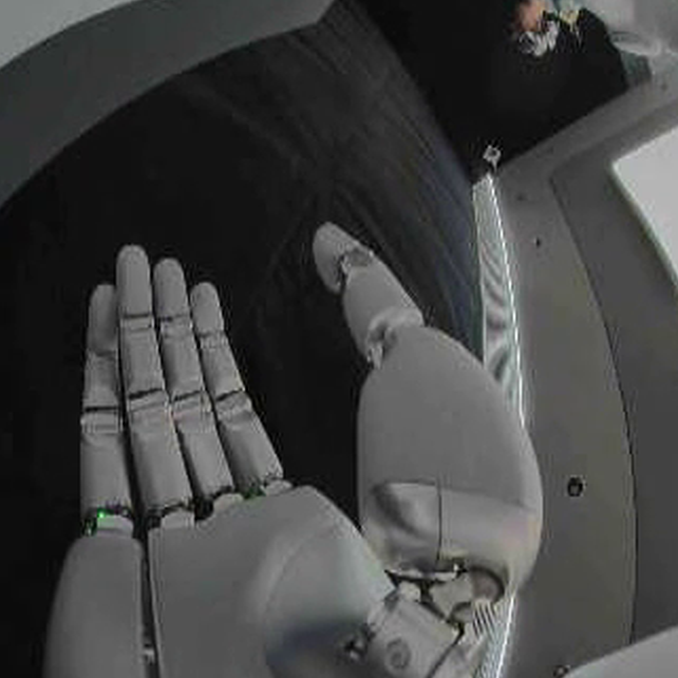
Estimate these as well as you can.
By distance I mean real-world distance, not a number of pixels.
* **distance between the spot at pixel (93, 96) and the spot at pixel (469, 55):** 2.8 meters.
* **the spot at pixel (469, 55) observed depth:** 1.8 meters.
* **foreground pick, the spot at pixel (533, 174) vs the spot at pixel (93, 96):** The spot at pixel (93, 96).
* **camera depth of the spot at pixel (246, 13):** 0.3 meters.
